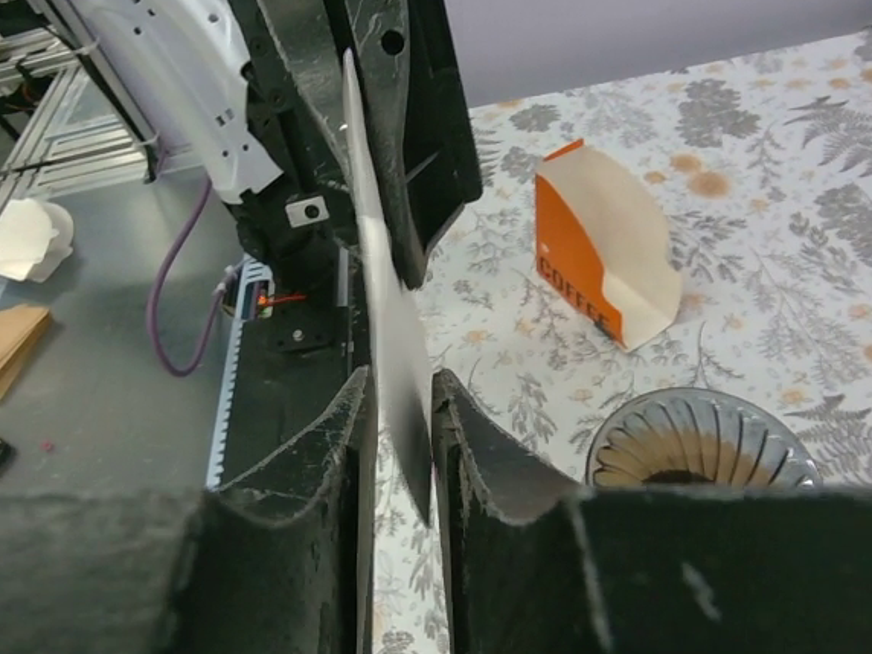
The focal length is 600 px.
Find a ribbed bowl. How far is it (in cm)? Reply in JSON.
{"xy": [674, 435], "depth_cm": 33.4}
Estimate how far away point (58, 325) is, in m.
0.706
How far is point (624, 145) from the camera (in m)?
0.688
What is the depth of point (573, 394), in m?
0.515
